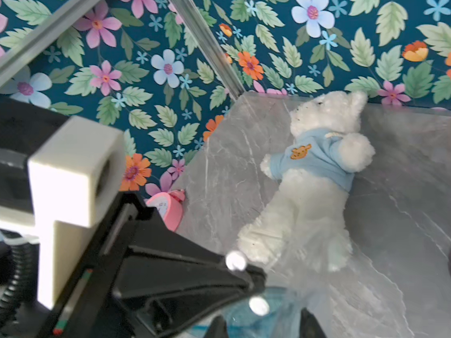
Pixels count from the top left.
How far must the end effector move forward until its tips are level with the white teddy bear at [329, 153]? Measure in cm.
Roughly 31.5 centimeters ahead of the tips.
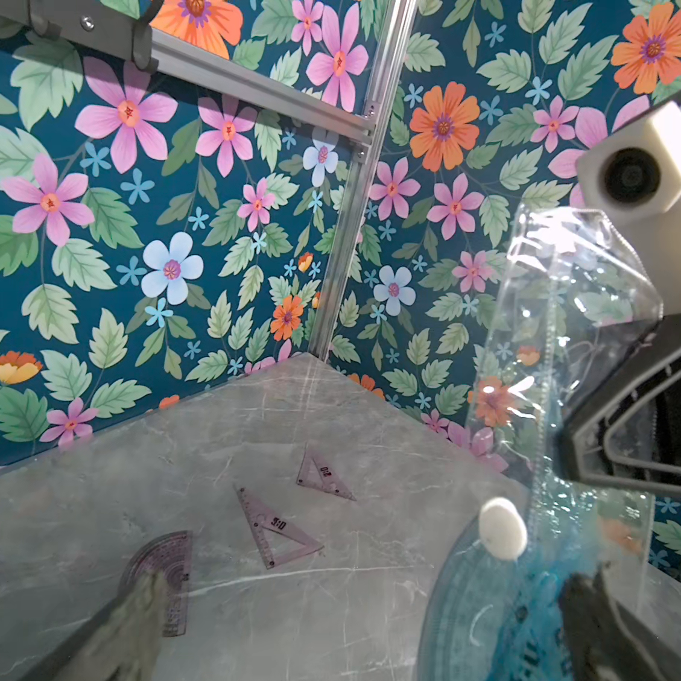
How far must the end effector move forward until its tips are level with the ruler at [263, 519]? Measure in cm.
Roughly 28.0 centimeters ahead of the tips.
